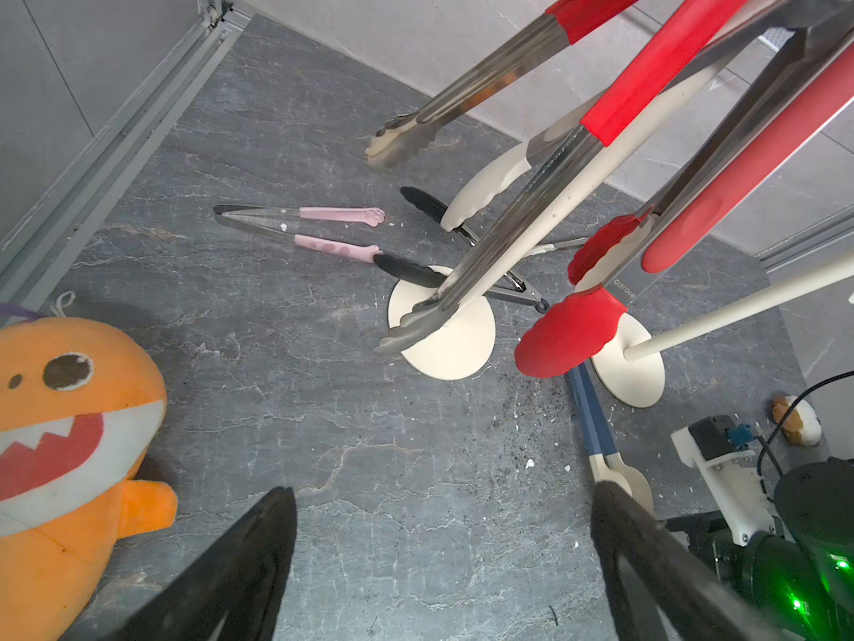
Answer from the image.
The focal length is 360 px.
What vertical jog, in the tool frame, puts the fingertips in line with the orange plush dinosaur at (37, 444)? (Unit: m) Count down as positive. 0.071
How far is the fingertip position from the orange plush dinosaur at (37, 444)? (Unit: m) 0.259
